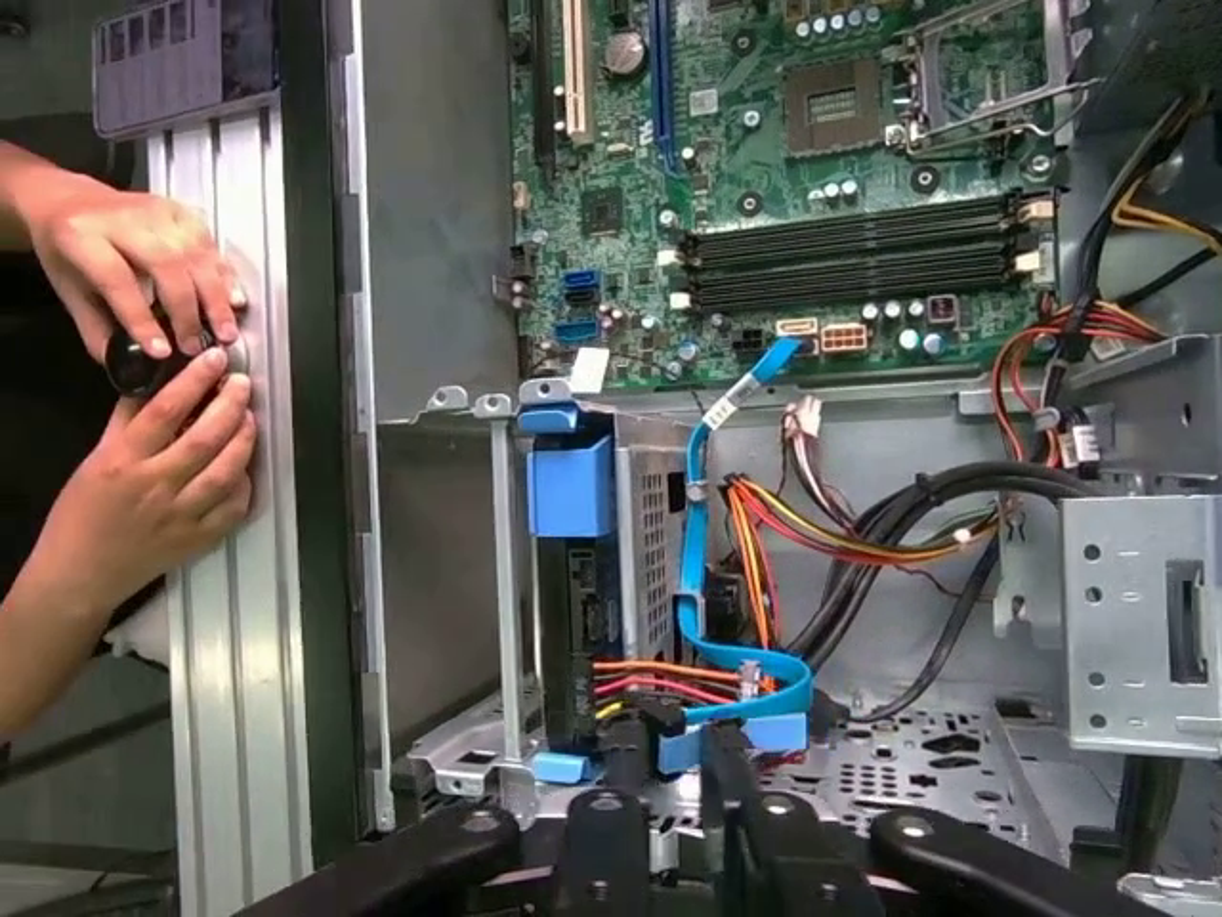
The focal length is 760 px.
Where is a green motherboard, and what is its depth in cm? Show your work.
Location: (722, 186)
Endpoints: (514, 194), (1054, 194)
Span in pixels = 1054 - 514 = 540 px
True span ≈ 24.0 cm
Depth = focal length × true span / span in pixels = 760 × 24.0 / 540 = 33.8 cm
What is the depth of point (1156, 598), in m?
0.173
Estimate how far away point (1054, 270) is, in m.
0.304
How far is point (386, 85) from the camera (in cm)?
28.5
